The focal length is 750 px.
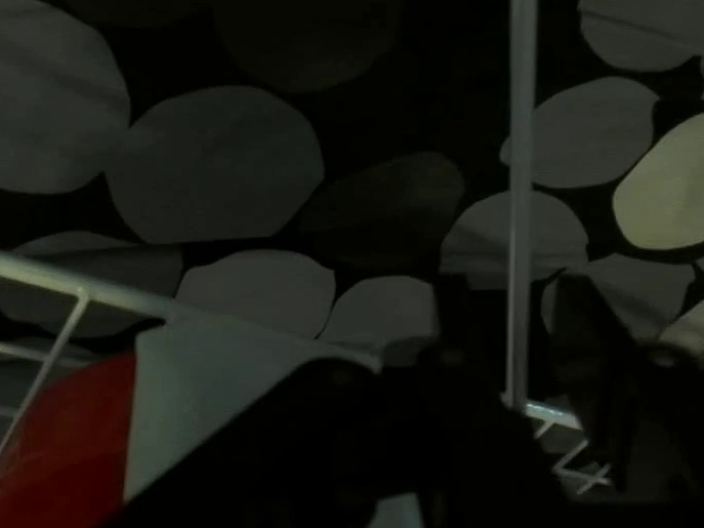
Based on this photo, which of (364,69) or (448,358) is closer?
(448,358)

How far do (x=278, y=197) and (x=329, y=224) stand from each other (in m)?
0.034

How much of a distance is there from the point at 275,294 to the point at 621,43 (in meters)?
0.226

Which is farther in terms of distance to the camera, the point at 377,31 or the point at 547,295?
the point at 547,295

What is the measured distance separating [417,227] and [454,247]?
0.030m

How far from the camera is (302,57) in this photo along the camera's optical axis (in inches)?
12.89

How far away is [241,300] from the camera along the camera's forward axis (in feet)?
1.422

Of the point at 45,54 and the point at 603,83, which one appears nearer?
the point at 45,54

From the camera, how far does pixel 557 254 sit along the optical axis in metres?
0.444

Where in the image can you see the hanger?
[522, 128]

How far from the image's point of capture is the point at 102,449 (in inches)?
7.46

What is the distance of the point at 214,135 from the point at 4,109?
8.9cm

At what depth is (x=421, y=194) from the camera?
39.4 centimetres

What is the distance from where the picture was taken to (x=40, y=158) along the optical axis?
0.348 meters

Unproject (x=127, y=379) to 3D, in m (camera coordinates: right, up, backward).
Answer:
(-0.062, -0.032, -0.211)

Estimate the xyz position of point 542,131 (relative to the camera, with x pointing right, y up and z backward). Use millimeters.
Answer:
(97, 67, -376)

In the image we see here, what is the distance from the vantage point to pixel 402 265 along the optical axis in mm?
431

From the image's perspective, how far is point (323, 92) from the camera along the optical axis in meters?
0.342
